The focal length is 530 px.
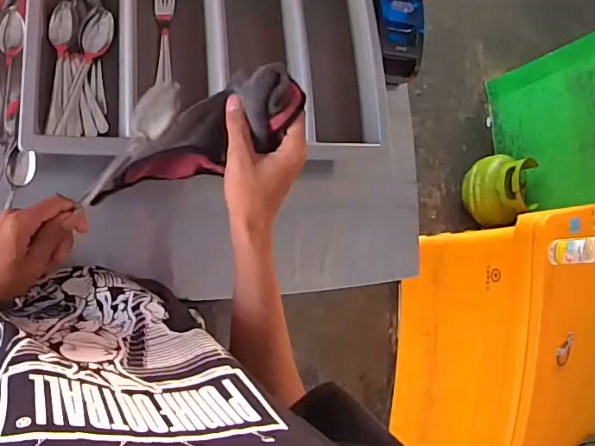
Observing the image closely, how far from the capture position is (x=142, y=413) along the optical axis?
0.292 metres

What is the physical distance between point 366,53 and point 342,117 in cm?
10.0

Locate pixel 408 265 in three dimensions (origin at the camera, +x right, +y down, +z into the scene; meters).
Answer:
(0.192, 0.076, 0.893)

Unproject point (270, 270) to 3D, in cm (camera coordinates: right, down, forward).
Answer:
(-2.3, 4.3, 48.9)

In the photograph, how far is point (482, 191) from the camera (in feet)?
6.309

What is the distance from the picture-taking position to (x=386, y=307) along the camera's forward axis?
6.204ft

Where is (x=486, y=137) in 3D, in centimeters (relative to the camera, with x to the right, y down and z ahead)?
(83.7, -30.9, 217.4)

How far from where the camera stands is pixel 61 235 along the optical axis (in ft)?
1.434

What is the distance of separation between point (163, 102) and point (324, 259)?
1.591ft

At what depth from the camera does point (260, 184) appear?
0.478 meters

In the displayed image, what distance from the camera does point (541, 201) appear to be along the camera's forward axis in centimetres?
192.2

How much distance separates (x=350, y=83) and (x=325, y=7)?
0.400 feet

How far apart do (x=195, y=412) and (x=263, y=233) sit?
0.208 meters

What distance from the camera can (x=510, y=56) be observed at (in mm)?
2310

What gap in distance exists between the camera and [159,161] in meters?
0.497

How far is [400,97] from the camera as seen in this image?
2.887 ft
